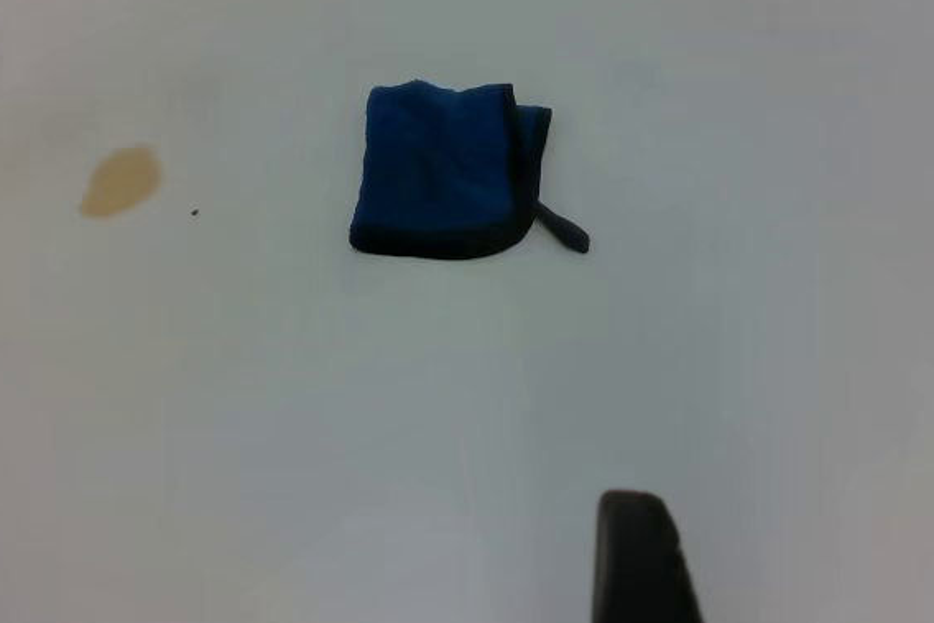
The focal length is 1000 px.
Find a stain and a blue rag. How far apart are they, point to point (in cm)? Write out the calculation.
Stain: at (127, 176), depth ≈ 61.6 cm
Blue rag: at (453, 163), depth ≈ 59.1 cm
Offset across the image ≈ 19.9 cm
Depth offset = 61.6 - 59.1 = 2.5 cm
Straight-line distance = sqrt(offset across the image^2 + depth offset^2) = sqrt(19.9^2 + 2.5^2) = 20.1 cm
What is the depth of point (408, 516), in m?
0.488
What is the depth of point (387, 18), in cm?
67.9
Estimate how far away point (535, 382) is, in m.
0.524
